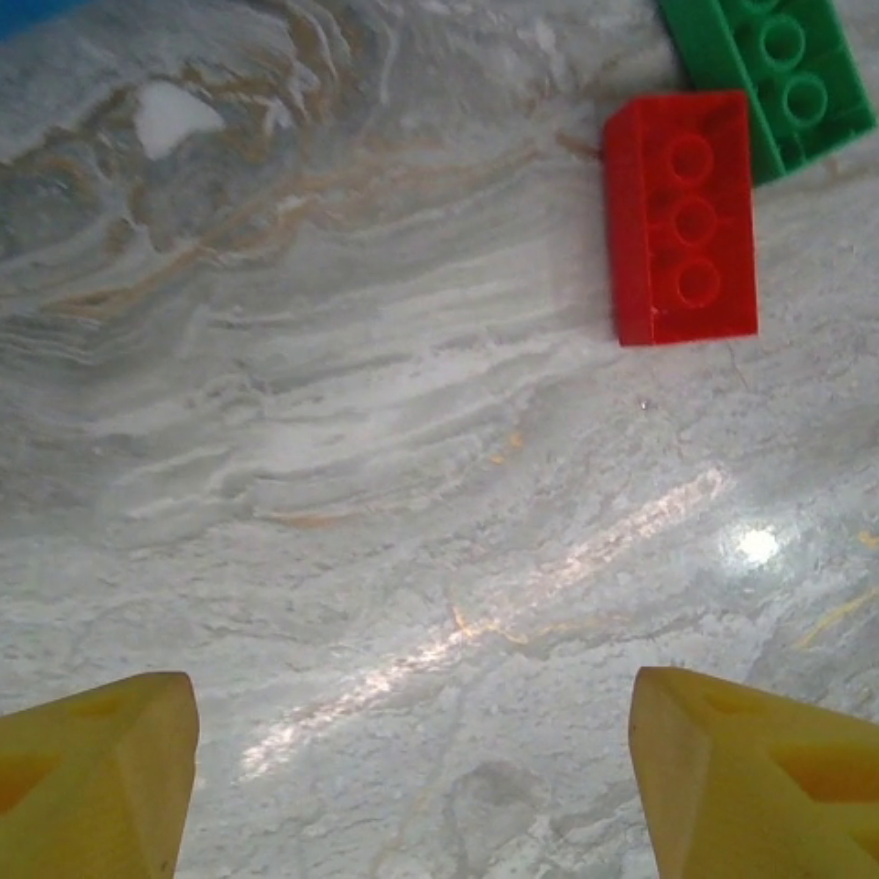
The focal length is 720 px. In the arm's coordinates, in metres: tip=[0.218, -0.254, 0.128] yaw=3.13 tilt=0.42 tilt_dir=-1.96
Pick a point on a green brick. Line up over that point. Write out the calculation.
Green brick: pixel (775, 83)
Spot straight below the gripper: (345, 541)
Gap right in the picture ~ 0.115 m
Gap up in the picture ~ 0.125 m
Picture right, in the arm's axes = (cos(yaw), sin(yaw)) = (cos(3.13), sin(3.13)) = (-1.000, 0.012)
Picture up, in the arm's axes = (-sin(yaw), cos(yaw)) = (-0.012, -1.000)
Move = gap right * picture right + gap up * picture up = 0.115 * (-1.000, 0.012) + 0.125 * (-0.012, -1.000) = (-0.117, -0.124) m
Goal = tip + move = (0.218, -0.254) + (-0.117, -0.124) = (0.101, -0.378) m
Length of the move = sqrt((-0.117)**2 + (-0.124)**2) = 0.170 m
Lined up already (within 0.02 m)? 0.170 >= 0.02, so no
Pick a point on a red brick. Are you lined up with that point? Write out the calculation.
Red brick: pixel (680, 222)
Spot straight below the gripper: (345, 541)
Gap right in the picture ~ 0.089 m
Gap up in the picture ~ 0.088 m
Picture right, in the arm's axes = (cos(yaw), sin(yaw)) = (cos(3.13), sin(3.13)) = (-1.000, 0.012)
Picture up, in the arm's axes = (-sin(yaw), cos(yaw)) = (-0.012, -1.000)
Move = gap right * picture right + gap up * picture up = 0.089 * (-1.000, 0.012) + 0.088 * (-0.012, -1.000) = (-0.090, -0.087) m
Goal = tip + move = (0.218, -0.254) + (-0.090, -0.087) = (0.128, -0.341) m
Length of the move = sqrt((-0.090)**2 + (-0.087)**2) = 0.125 m
Lined up (within 0.02 m)? 0.125 >= 0.02, so no
